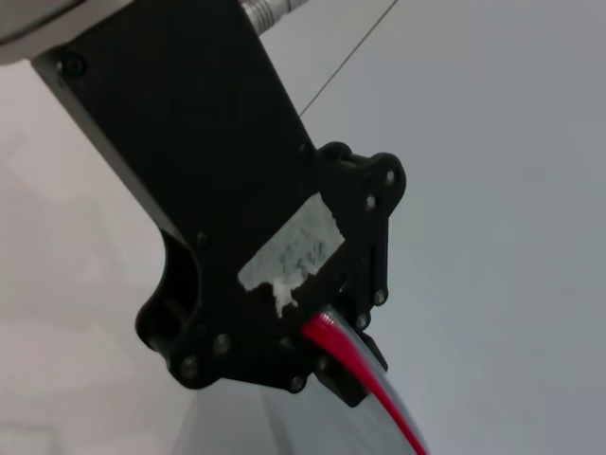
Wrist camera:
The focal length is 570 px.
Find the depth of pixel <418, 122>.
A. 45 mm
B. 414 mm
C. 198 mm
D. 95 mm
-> B
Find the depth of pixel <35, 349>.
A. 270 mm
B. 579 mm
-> A
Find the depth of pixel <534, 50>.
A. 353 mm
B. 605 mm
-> A
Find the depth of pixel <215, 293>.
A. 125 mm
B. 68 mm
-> A
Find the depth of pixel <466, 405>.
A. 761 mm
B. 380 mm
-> B
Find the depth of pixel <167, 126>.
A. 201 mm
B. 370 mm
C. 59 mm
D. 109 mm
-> D
